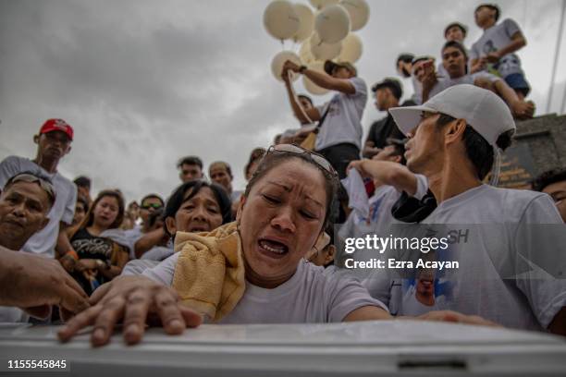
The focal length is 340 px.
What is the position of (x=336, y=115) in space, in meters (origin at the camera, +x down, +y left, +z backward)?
(-0.86, -0.62, -4.01)

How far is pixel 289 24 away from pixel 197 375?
16.2 ft

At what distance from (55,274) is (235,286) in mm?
535

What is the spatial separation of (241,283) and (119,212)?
3420mm

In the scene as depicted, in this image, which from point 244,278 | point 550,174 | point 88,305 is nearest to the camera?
point 88,305

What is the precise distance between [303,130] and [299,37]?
6.70 feet

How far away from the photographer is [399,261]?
1.64 m

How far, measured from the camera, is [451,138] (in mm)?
1769

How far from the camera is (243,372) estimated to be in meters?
0.48

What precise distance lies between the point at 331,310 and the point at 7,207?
2.47 meters

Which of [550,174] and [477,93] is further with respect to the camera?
[550,174]

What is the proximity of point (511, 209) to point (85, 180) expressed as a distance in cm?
579

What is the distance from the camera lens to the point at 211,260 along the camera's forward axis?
1.23 meters

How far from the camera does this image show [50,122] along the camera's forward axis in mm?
3590

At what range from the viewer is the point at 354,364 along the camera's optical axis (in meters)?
0.46

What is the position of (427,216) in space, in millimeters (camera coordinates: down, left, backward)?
(146, -747, -1778)

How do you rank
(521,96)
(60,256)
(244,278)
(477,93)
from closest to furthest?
1. (244,278)
2. (477,93)
3. (60,256)
4. (521,96)

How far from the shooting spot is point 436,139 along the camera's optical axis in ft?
5.95

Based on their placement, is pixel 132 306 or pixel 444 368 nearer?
pixel 444 368

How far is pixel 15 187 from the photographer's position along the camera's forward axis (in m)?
2.54

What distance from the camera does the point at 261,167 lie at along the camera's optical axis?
4.95 feet

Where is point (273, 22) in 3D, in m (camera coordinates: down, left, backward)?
(-2.25, 0.13, -4.68)

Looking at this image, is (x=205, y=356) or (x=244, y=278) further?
(x=244, y=278)
